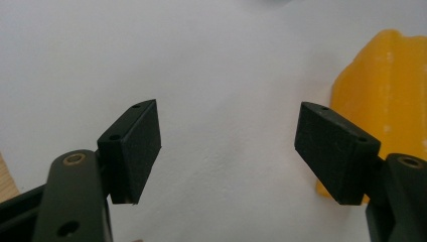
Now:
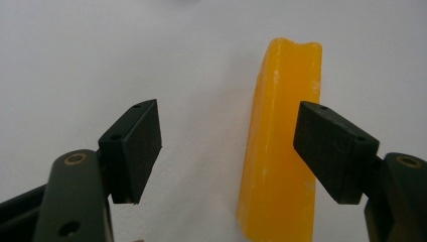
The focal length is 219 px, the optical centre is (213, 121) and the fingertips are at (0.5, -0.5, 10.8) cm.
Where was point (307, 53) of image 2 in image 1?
[415, 45]
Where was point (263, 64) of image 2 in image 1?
[363, 52]
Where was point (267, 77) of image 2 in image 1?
[373, 63]
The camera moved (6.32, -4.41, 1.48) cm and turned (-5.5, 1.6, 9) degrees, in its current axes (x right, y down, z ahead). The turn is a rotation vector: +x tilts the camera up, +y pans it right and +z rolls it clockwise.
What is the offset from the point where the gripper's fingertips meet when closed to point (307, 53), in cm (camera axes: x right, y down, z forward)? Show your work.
In image 1: (415, 45)
Lens distortion: small
Without the rotation = (415, 45) rotated by (5.5, -1.6, -9) degrees = (397, -9)
Parallax in x = 397 - 307 = 90 px
Pixels from centre = 397 - 213 = 184 px
Depth = (focal length × move right - pixels from centre × move ahead) / parallax = (219 × 6.32 - 184 × 1.48) / 90 = (1384.08 - 272.32) / 90 = 1111.76 / 90 = 12.4 cm
Right of the camera = (x - centre x) × depth / focal length = (307 - 213) × 12.4 / 219 = 5.3 cm
Down from the camera = (y - centre y) × depth / focal length = (53 - 121) × 12.4 / 219 = -3.9 cm
Offset = (right, down, depth) - fingertips = (5.3, -3.9, 12.4) - (0.5, -0.5, 10.8) = (4.8, -3.4, 1.6) cm
Would closing now pinch that exact spot? no
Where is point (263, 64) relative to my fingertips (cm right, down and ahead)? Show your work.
In image 1: (363, 52)
Lens distortion: small
Without the rotation = (363, 52) rotated by (5.5, -1.6, -9) degrees = (346, 7)
Parallax in x = 346 - 263 = 83 px
Pixels from centre = 346 - 213 = 133 px
Depth = (focal length × move right - pixels from centre × move ahead) / parallax = (219 × 6.32 - 133 × 1.48) / 83 = (1384.08 - 196.84) / 83 = 1187.24 / 83 = 14.3 cm
Right of the camera = (x - centre x) × depth / focal length = (263 - 213) × 14.3 / 219 = 3.3 cm
Down from the camera = (y - centre y) × depth / focal length = (64 - 121) × 14.3 / 219 = -3.7 cm
Offset = (right, down, depth) - fingertips = (3.3, -3.7, 14.3) - (0.5, -0.5, 10.8) = (2.8, -3.2, 3.5) cm
Would closing now pinch that exact spot? no
